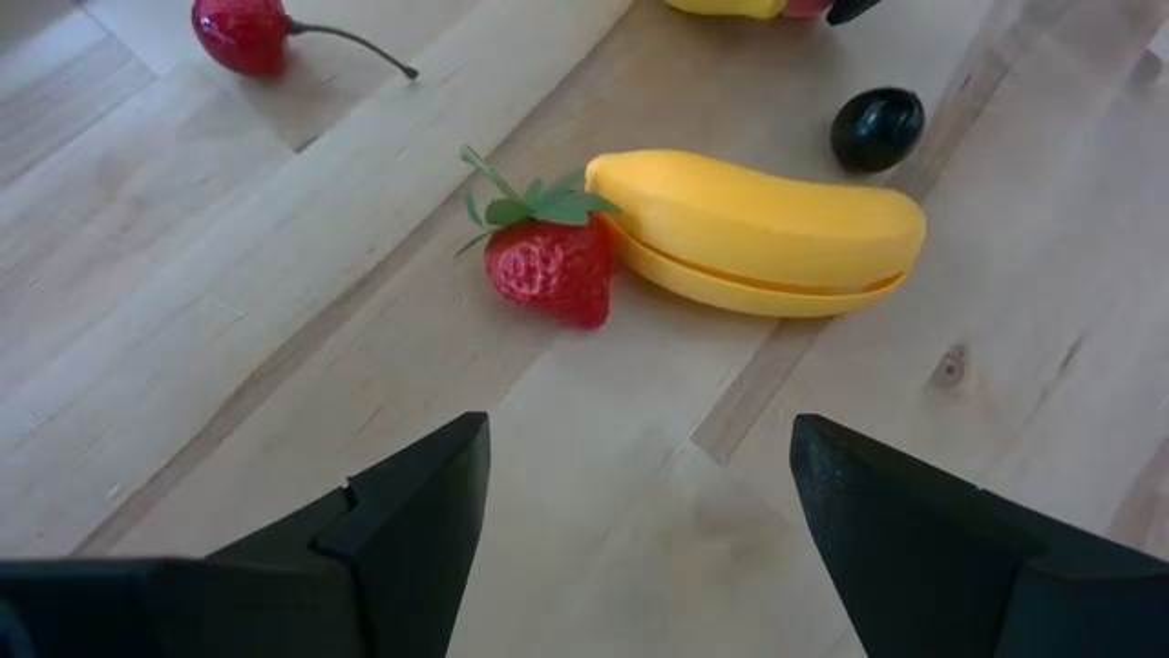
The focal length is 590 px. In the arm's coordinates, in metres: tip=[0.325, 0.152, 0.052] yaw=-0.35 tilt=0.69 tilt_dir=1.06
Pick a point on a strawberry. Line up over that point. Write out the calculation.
Strawberry: pixel (547, 265)
Spot straight below the gripper: (606, 466)
Offset right in the image ≈ -0.017 m
Offset up in the image ≈ 0.042 m
Image right, in the arm's axes = (cos(yaw), sin(yaw)) = (cos(-0.35), sin(-0.35)) = (0.939, -0.343)
Image up, in the arm's axes = (-sin(yaw), cos(yaw)) = (0.343, 0.939)
Move = offset right × image right + offset up × image up = -0.017 × (0.939, -0.343) + 0.042 × (0.343, 0.939) = (-0.002, 0.045) m
Goal = tip + move = (0.325, 0.152) + (-0.002, 0.045) = (0.323, 0.197) m
Distance to move = √((-0.002)² + 0.045²) = 0.045 m
Lined up before the move (within 0.02 m)? 0.045 ≥ 0.02, so no
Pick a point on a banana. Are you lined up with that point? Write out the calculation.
Banana: pixel (758, 231)
Spot straight below the gripper: (606, 466)
Offset right in the image ≈ 0.032 m
Offset up in the image ≈ 0.051 m
Image right, in the arm's axes = (cos(yaw), sin(yaw)) = (cos(-0.35), sin(-0.35)) = (0.939, -0.343)
Image up, in the arm's axes = (-sin(yaw), cos(yaw)) = (0.343, 0.939)
Move = offset right × image right + offset up × image up = 0.032 × (0.939, -0.343) + 0.051 × (0.343, 0.939) = (0.048, 0.037) m
Goal = tip + move = (0.325, 0.152) + (0.048, 0.037) = (0.373, 0.189) m
Distance to move = √(0.048² + 0.037²) = 0.061 m
Lined up (within 0.02 m)? 0.061 ≥ 0.02, so no
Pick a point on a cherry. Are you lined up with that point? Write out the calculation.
Cherry: pixel (242, 28)
Spot straight below the gripper: (606, 466)
Offset right in the image ≈ -0.098 m
Offset up in the image ≈ 0.107 m
Image right, in the arm's axes = (cos(yaw), sin(yaw)) = (cos(-0.35), sin(-0.35)) = (0.939, -0.343)
Image up, in the arm's axes = (-sin(yaw), cos(yaw)) = (0.343, 0.939)
Move = offset right × image right + offset up × image up = -0.098 × (0.939, -0.343) + 0.107 × (0.343, 0.939) = (-0.055, 0.134) m
Goal = tip + move = (0.325, 0.152) + (-0.055, 0.134) = (0.270, 0.286) m
Distance to move = √((-0.055)² + 0.134²) = 0.145 m
Lined up (within 0.02 m)? 0.145 ≥ 0.02, so no
